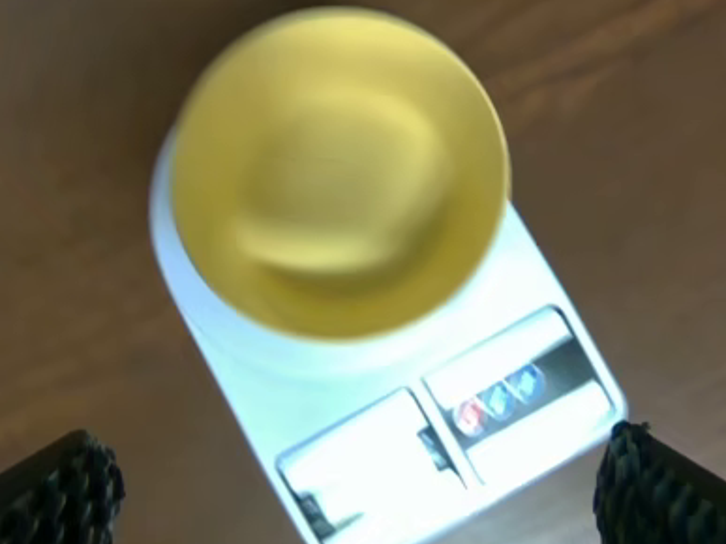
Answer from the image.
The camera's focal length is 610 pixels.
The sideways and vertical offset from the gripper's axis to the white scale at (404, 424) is 19 mm to the right and 109 mm down.
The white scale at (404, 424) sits 173 mm from the gripper's fingertips.
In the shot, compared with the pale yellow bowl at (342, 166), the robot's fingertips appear lower.
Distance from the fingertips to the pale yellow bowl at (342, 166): 170 mm.
